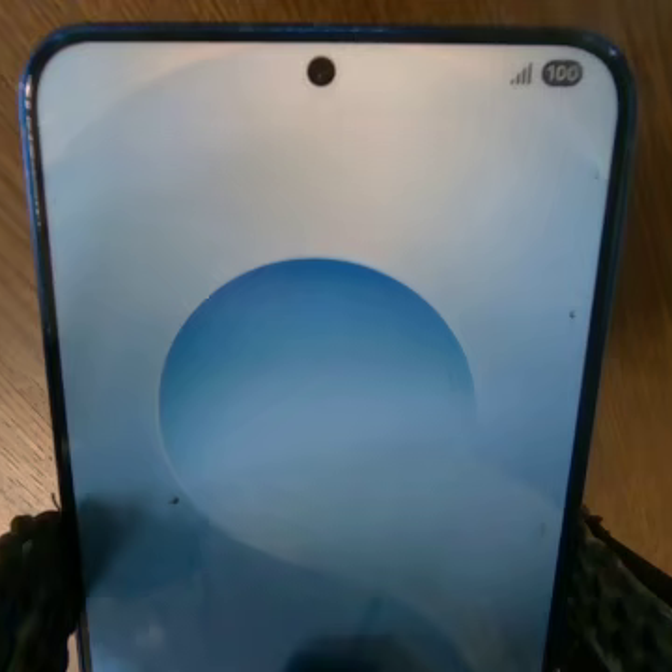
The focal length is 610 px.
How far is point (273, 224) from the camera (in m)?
0.08
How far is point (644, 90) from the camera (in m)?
0.14
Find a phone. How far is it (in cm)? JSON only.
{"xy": [325, 195], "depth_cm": 7.7}
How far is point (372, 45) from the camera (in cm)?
7.1
